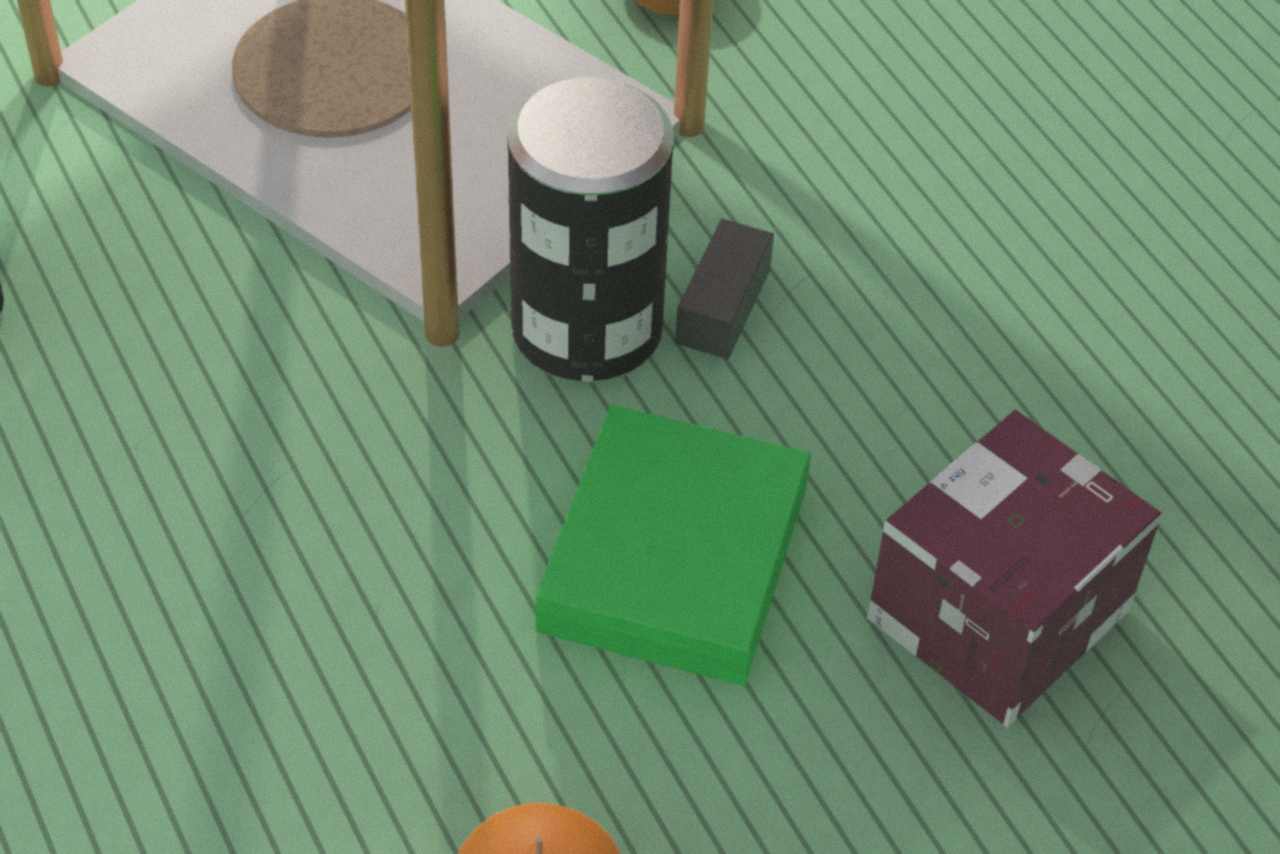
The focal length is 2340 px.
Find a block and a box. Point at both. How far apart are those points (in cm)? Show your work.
Block: at (724, 288), depth ≈ 100.7 cm
Box: at (1011, 565), depth ≈ 86.8 cm
Difference in the image plane ≈ 15.0 cm
Depth difference = 100.7 − 86.8 = 13.9 cm
Total distance = √(difference in the image plane² + depth difference²) = √(15.0² + 13.9²) = 20.5 cm
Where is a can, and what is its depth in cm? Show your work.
Pixel: (588, 227)
Edges: (591, 77), (591, 382)
Size in pixels = 382 − 77 = 305 px
True size ≈ 13.2 cm
Depth = focal length × true size / size in pixels = 2340 × 13.2 / 305 = 101.3 cm
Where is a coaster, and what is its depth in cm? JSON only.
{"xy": [325, 67], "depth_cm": 110.5}
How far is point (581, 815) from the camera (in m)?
0.815
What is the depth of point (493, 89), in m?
1.105
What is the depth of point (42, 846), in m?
0.856
